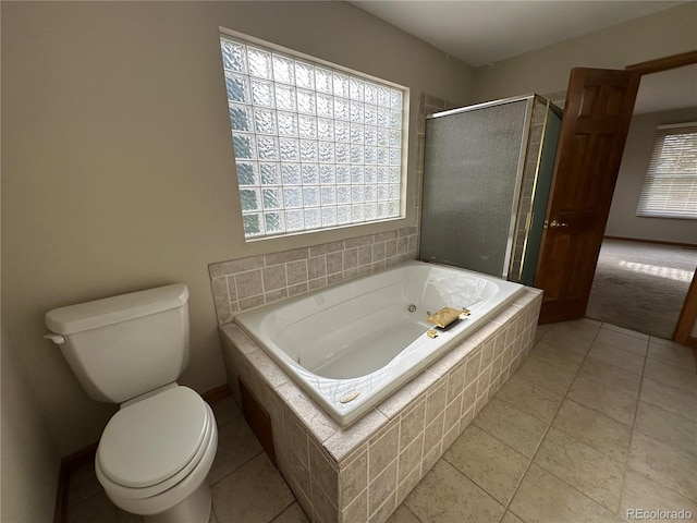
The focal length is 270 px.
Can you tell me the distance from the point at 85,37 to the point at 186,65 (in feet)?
1.09

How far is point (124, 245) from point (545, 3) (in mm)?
2764

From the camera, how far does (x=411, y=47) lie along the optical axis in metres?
2.07

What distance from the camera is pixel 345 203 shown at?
2031 mm

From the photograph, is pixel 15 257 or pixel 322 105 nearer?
pixel 15 257

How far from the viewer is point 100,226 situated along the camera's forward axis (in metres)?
1.15

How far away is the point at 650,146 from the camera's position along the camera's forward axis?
16.9 ft

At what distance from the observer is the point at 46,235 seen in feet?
3.46

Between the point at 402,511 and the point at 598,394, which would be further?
the point at 598,394

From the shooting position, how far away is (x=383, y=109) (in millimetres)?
2107

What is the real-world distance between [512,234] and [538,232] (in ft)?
1.62

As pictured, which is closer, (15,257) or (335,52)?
(15,257)

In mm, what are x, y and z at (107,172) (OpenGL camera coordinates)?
(-994, 366, -1129)

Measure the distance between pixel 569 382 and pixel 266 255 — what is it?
205 centimetres

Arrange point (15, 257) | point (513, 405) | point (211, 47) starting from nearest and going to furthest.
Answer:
point (15, 257), point (211, 47), point (513, 405)

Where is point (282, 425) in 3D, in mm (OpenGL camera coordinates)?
(-258, -642, -1073)

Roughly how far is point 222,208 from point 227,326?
64 centimetres

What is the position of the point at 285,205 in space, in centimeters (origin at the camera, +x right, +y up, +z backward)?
(-39, 35, -172)

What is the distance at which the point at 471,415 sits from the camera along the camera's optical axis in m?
1.44

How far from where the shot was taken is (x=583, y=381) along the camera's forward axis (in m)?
1.74

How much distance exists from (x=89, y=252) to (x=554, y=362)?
9.03ft

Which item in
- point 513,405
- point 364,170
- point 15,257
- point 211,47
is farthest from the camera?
point 364,170

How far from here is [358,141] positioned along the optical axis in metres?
2.01
